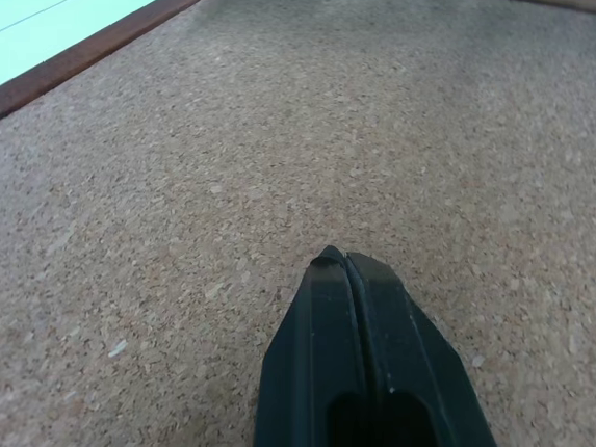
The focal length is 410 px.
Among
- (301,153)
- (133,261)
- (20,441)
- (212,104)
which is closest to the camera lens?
(20,441)

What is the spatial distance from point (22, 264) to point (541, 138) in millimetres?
163

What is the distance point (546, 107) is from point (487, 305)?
0.293 ft

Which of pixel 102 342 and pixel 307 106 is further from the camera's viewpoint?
pixel 307 106

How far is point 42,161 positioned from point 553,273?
161 millimetres

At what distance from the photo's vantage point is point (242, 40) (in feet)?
0.618

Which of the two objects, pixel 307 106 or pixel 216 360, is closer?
pixel 216 360

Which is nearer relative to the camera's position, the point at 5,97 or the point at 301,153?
the point at 301,153

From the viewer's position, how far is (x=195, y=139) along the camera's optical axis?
14.4 centimetres

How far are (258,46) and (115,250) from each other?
0.378 feet

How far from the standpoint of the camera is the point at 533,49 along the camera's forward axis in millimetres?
171

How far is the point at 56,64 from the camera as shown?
17.9 cm

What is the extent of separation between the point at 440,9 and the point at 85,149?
17.2 centimetres

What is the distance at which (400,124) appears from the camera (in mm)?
144

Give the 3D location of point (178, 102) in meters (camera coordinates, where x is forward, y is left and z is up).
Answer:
(0.159, 0.046, 0.046)

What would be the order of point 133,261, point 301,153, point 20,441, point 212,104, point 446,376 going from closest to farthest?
point 446,376 < point 20,441 < point 133,261 < point 301,153 < point 212,104

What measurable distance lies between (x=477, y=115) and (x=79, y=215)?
0.445ft

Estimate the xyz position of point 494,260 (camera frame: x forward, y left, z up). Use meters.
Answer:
(0.106, -0.051, -0.010)

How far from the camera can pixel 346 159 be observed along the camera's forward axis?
0.134m

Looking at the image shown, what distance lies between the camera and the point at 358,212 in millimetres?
119

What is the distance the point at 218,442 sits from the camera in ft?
0.271

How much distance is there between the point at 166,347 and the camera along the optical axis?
0.316ft

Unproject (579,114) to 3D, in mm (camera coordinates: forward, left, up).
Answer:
(142, -100, 39)
